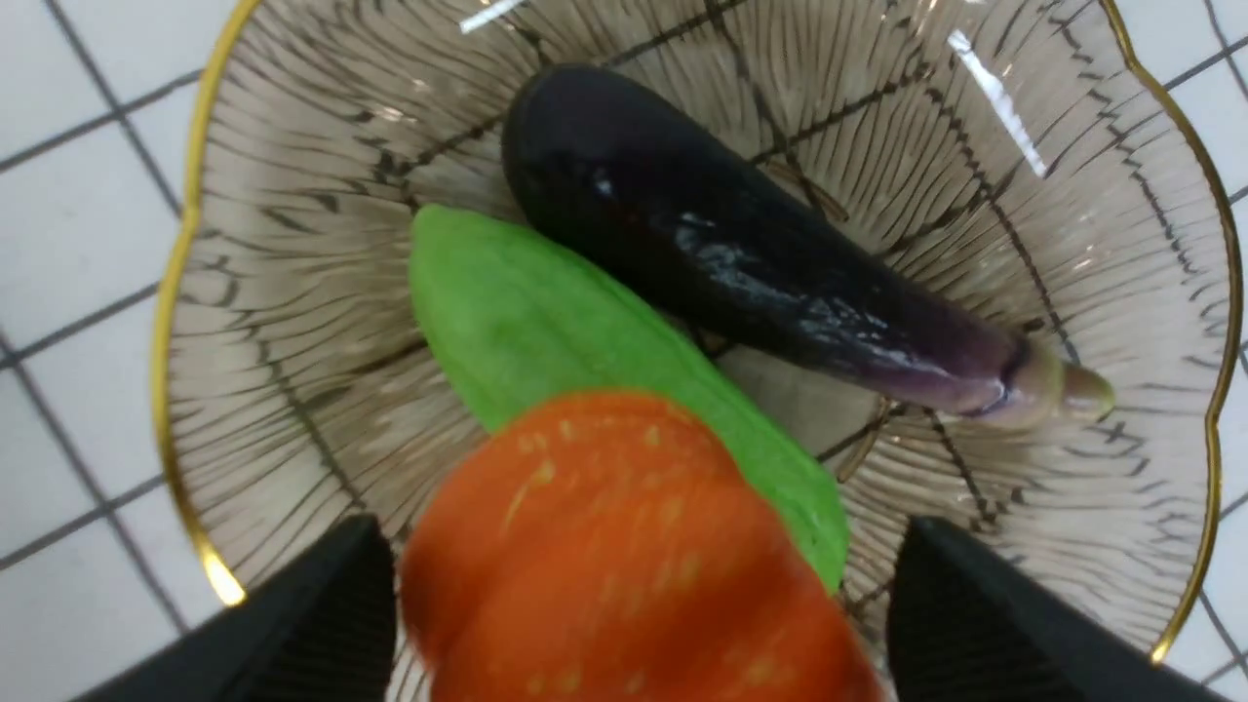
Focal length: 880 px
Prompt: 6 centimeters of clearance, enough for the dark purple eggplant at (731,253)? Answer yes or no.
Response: Yes

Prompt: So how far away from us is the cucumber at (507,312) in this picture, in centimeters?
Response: 17.6 centimeters

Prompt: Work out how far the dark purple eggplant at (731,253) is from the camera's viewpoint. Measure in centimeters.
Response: 17.9 centimeters

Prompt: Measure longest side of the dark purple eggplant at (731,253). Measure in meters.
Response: 0.124 meters

